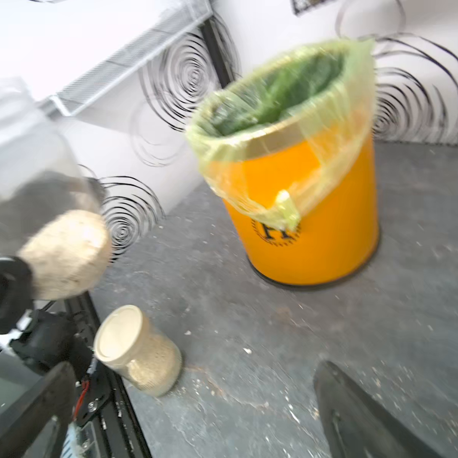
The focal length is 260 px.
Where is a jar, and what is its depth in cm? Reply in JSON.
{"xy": [133, 349], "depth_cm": 33.7}
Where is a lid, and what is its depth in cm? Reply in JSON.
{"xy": [121, 329], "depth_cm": 36.2}
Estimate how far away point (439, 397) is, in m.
0.268
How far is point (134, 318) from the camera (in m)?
0.365
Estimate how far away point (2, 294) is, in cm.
17.0
